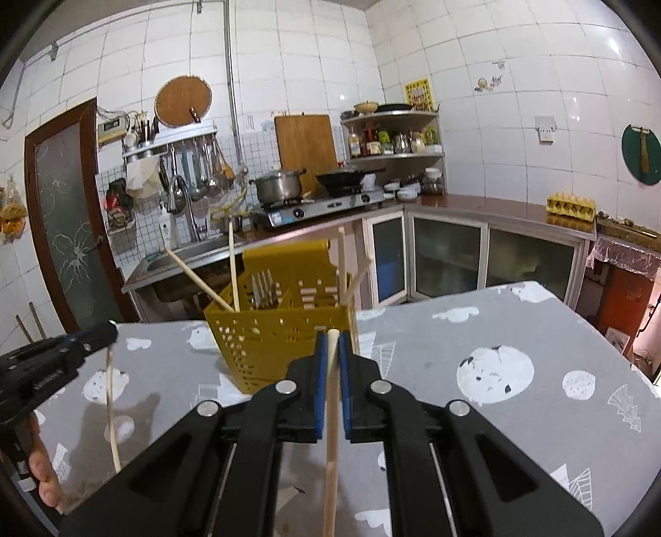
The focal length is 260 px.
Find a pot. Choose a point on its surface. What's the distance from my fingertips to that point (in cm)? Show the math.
Where the fingertips would meet: pixel (333, 341), depth: about 12.9 cm
Pot: pixel (277, 186), depth: about 121.4 cm
Ahead = object depth - fingertip depth = 121.4 - 12.9 = 108.5 cm
Right of the fingertips: about -27.3 cm
Down from the fingertips: about -46.4 cm
Distance = sqrt(ahead^2 + right^2 + down^2) = sqrt(108.5^2 + (-27.3)^2 + (-46.4)^2) = 121.1 cm
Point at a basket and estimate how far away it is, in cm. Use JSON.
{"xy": [281, 343], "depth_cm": 23.9}
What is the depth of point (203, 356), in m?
0.355
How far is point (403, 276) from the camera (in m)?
1.605
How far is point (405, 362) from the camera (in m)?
0.299
